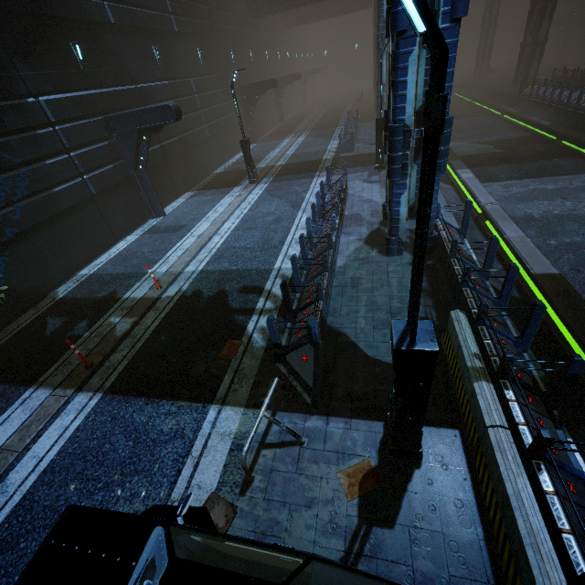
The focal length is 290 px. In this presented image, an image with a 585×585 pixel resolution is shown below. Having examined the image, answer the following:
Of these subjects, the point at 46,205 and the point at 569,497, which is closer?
the point at 569,497

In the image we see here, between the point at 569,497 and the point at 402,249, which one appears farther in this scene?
the point at 402,249

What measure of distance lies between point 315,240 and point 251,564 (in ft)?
28.1

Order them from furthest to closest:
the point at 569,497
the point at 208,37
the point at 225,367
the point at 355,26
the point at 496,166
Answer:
the point at 355,26, the point at 208,37, the point at 496,166, the point at 225,367, the point at 569,497

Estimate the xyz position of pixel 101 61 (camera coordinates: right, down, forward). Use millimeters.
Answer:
(-8792, -10597, 13430)

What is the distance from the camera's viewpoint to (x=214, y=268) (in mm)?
10555

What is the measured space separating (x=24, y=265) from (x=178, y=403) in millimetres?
8920

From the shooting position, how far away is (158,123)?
12.9 meters

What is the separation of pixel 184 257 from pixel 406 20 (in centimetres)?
965

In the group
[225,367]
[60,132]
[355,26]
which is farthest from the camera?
[355,26]

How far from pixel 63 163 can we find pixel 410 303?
14253mm

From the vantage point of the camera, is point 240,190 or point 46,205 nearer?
point 46,205

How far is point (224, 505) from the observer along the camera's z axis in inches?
177

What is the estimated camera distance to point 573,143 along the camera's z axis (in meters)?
16.6

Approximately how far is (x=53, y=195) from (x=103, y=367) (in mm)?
8017

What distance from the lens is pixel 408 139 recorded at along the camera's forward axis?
714cm

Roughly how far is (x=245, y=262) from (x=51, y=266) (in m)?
7.64

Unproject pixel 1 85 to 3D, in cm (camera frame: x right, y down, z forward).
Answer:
(-974, -693, 979)

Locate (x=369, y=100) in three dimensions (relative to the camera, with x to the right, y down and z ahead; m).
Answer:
(11.29, -28.12, 42.75)

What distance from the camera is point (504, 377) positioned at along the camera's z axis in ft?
15.0

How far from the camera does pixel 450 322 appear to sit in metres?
5.86

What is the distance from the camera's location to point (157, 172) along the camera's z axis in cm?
1694

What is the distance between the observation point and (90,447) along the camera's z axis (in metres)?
5.70
